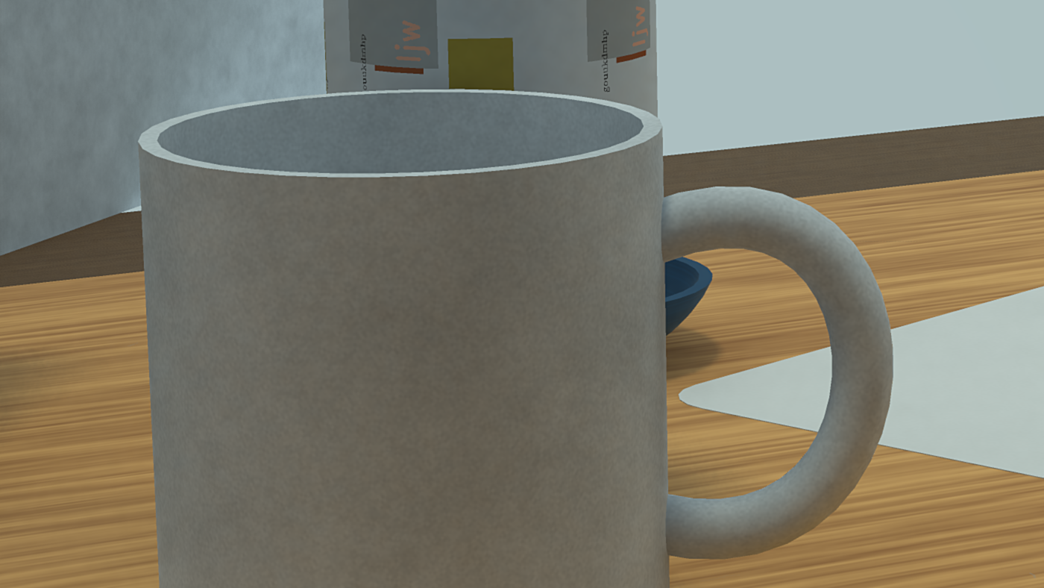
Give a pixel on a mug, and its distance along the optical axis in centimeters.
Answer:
[455, 345], 52.0 centimeters

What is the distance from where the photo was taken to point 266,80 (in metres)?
5.693

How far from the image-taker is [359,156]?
59.4cm

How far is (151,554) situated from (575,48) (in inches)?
4.83

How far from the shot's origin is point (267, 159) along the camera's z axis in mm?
586

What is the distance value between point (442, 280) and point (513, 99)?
78mm

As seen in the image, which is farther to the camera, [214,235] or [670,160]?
[670,160]

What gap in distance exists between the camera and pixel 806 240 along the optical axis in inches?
21.64

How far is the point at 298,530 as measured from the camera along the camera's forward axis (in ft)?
1.733

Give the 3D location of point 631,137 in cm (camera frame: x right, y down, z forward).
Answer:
(1.8, -2.6, 56.6)

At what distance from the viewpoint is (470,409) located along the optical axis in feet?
1.714

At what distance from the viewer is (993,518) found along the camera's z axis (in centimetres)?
64.3

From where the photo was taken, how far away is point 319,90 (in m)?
5.868

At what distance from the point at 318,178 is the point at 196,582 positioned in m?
0.072

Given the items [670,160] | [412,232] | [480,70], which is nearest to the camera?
[412,232]

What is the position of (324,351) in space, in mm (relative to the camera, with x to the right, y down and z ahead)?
(-30, 9, 521)

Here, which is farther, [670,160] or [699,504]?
[670,160]

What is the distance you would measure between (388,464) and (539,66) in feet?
0.338
